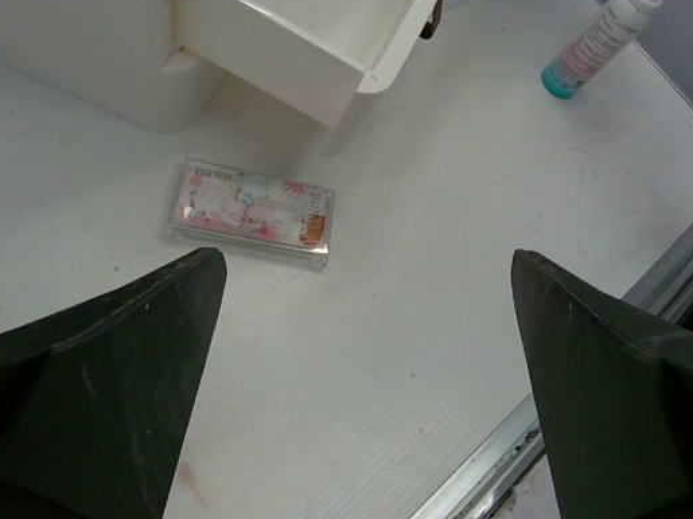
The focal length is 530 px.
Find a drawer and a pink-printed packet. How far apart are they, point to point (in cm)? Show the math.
Drawer: pixel (315, 7), depth: about 40.1 cm
Pink-printed packet: pixel (225, 203), depth: about 38.2 cm
Difference in the image plane: about 16.2 cm
Depth difference = 40.1 - 38.2 = 1.9 cm
Total distance = sqrt(difference in the image plane^2 + depth difference^2) = sqrt(16.2^2 + 1.9^2) = 16.3 cm
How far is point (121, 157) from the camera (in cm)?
38.3
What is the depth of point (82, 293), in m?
0.336
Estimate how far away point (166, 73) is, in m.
0.341
